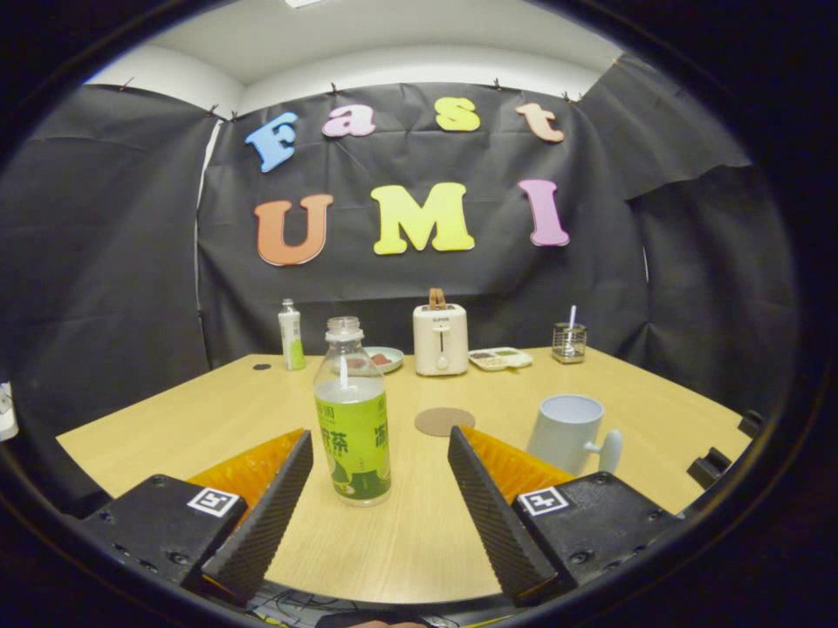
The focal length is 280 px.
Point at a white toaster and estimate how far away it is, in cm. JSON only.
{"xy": [440, 324], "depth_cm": 61.0}
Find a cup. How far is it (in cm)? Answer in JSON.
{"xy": [564, 433], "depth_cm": 20.2}
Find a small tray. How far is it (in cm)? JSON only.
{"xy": [498, 358], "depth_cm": 66.3}
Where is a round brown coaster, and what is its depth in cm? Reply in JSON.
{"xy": [436, 419], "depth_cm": 40.2}
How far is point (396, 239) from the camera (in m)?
0.921
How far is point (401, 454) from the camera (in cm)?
31.1
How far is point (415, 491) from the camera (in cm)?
23.4
